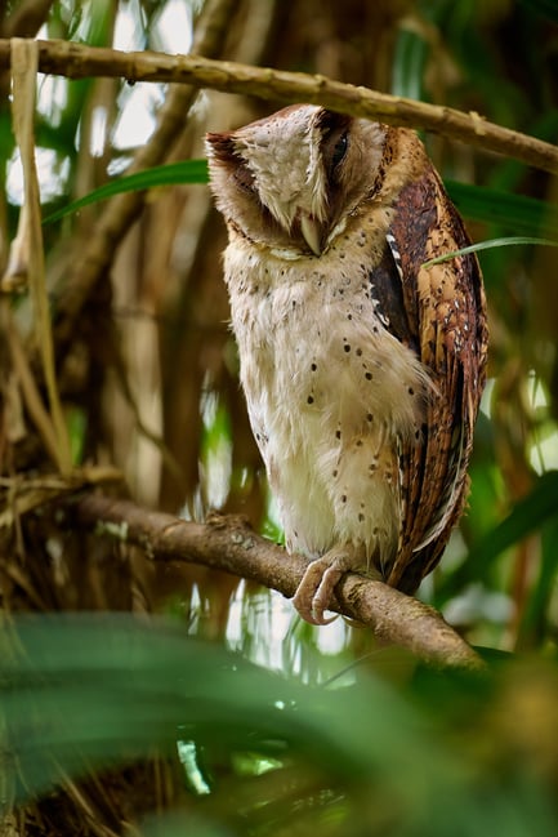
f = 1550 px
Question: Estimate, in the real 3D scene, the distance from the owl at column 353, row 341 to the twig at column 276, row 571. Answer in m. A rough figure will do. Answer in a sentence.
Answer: My estimate is 0.11 m.

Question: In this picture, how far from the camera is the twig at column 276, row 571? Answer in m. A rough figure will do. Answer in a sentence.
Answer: I'd estimate 0.73 m.

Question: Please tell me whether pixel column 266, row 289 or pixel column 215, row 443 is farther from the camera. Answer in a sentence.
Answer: The farther one is pixel column 215, row 443.

